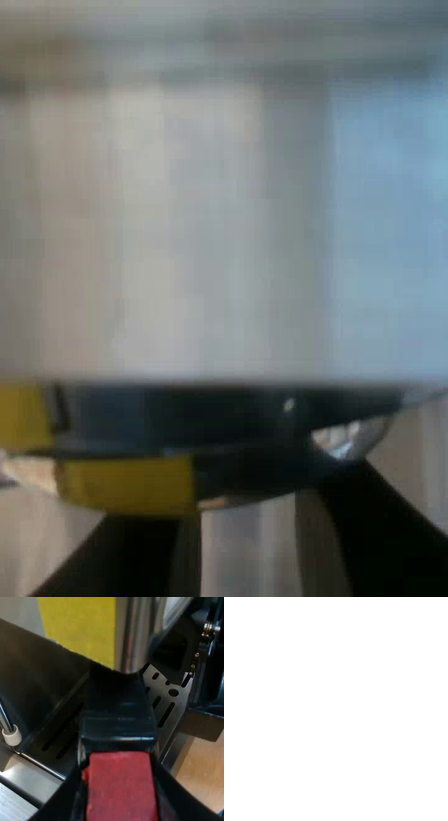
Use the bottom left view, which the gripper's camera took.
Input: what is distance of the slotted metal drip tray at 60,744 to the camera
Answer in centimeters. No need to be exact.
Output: Roughly 26 centimeters from the viewpoint.
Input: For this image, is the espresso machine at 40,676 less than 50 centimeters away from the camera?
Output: yes
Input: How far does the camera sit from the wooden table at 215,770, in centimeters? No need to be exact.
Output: Somewhere near 32 centimeters.
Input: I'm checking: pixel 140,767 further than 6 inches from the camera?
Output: no
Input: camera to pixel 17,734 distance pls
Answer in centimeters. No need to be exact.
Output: Approximately 22 centimeters.
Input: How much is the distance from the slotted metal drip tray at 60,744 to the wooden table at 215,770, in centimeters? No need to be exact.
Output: Roughly 17 centimeters.
